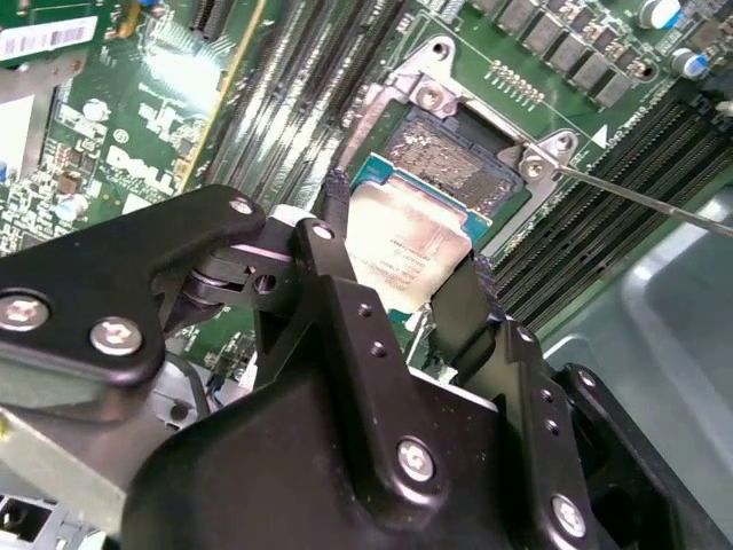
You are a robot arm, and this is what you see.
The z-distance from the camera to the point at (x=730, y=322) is 148 millimetres.
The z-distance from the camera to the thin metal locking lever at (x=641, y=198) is 127 millimetres.
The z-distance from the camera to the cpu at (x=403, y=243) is 147 millimetres.
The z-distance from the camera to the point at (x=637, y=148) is 161 millimetres.
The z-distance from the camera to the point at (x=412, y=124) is 158 millimetres.
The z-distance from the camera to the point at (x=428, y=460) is 63 millimetres.
